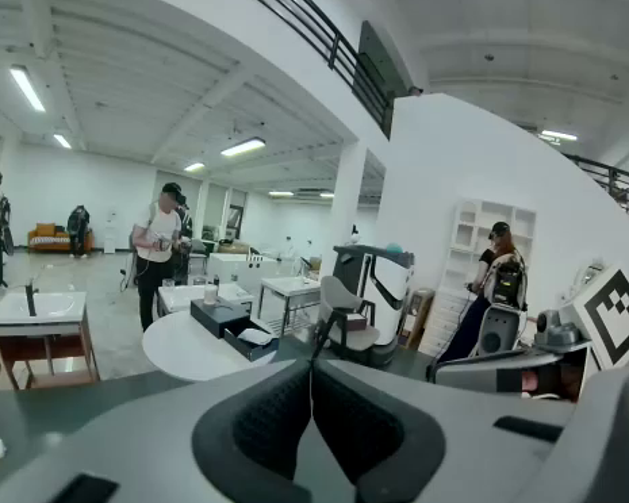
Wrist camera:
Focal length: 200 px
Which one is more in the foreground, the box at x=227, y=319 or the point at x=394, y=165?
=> the box at x=227, y=319
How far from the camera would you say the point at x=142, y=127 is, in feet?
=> 10.2 feet
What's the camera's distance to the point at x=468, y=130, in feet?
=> 8.3 feet
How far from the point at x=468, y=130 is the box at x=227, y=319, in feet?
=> 12.9 feet
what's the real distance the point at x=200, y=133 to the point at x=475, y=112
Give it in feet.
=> 16.3 feet
